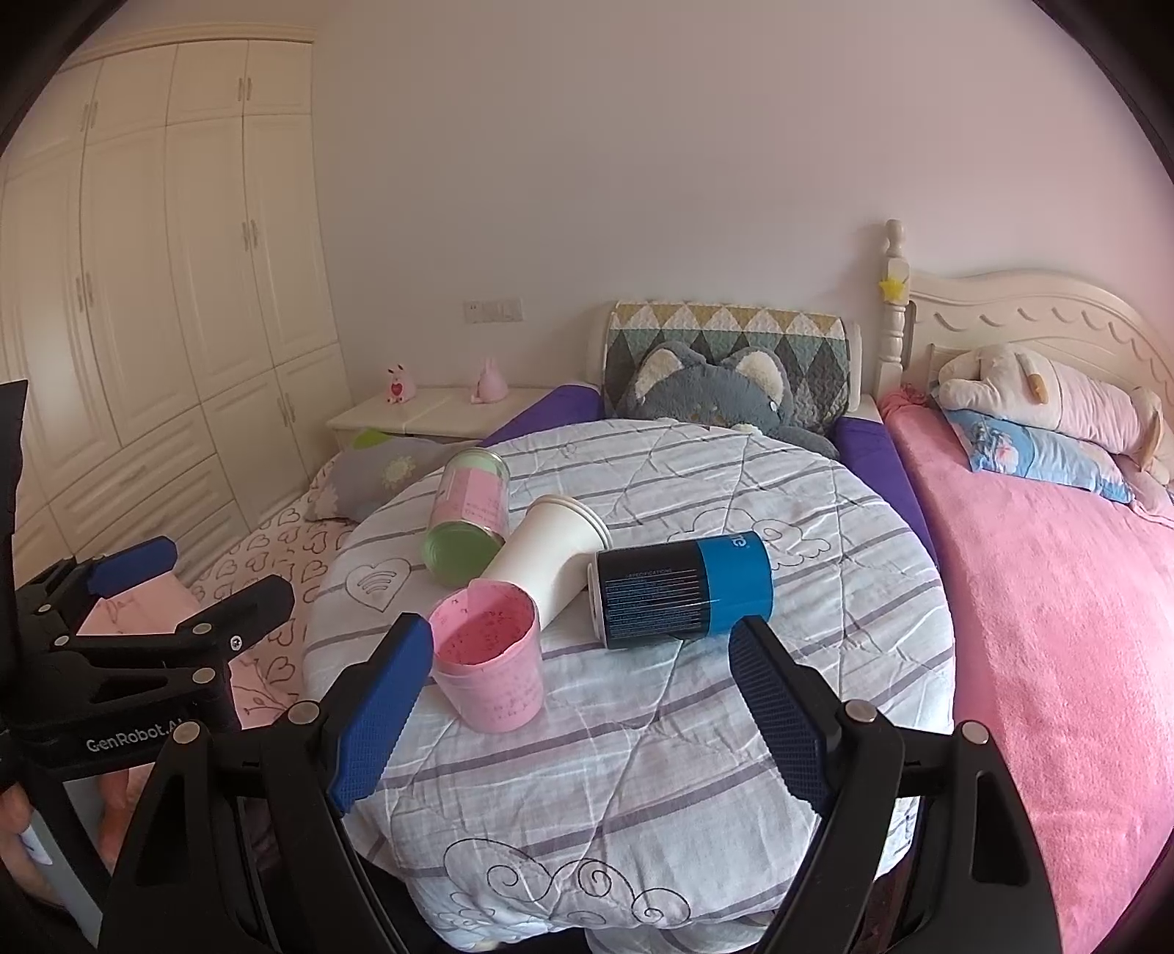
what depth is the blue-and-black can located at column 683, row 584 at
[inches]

10.2 inches

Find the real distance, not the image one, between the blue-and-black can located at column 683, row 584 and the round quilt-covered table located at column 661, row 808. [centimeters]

12.9 centimeters

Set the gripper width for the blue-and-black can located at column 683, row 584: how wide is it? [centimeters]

6.2 centimeters

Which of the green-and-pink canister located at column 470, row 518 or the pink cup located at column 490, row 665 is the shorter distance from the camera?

The pink cup

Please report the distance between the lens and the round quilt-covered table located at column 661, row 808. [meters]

0.185 meters

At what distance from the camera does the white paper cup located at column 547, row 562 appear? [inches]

11.5 inches

